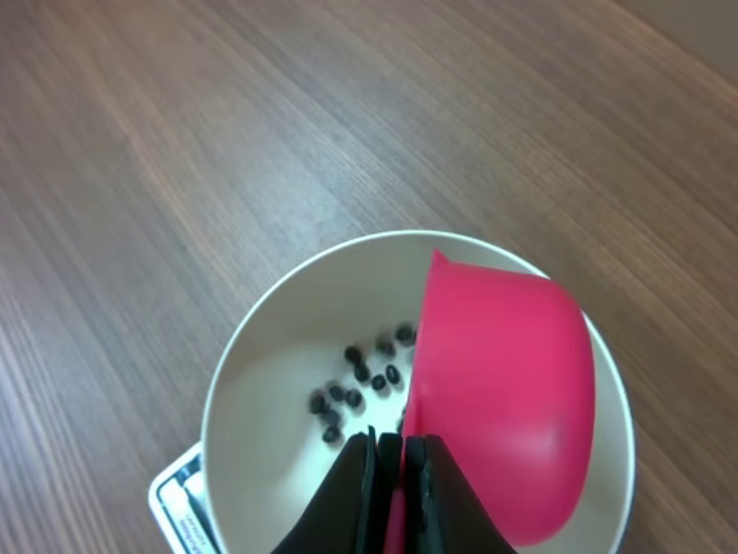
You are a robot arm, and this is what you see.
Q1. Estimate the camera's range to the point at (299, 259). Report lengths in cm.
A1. 34.0

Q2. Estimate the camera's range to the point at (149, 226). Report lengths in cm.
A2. 36.5

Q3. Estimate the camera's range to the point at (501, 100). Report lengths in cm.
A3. 36.3

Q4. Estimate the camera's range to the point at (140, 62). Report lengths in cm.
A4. 42.6

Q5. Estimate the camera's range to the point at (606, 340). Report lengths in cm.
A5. 29.2

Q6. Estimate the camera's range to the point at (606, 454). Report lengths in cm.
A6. 18.2

